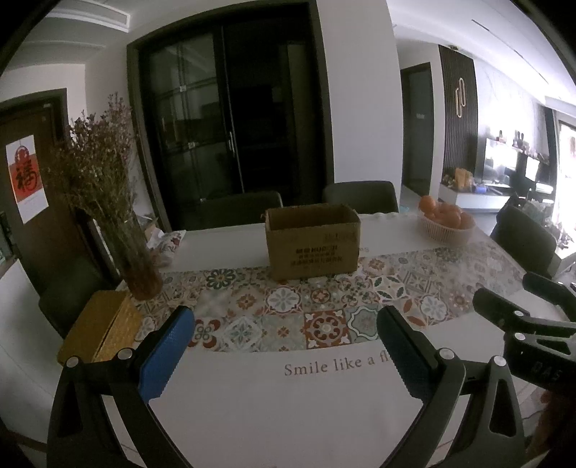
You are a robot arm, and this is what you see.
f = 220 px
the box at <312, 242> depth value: 53 cm
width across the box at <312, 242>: 23 cm
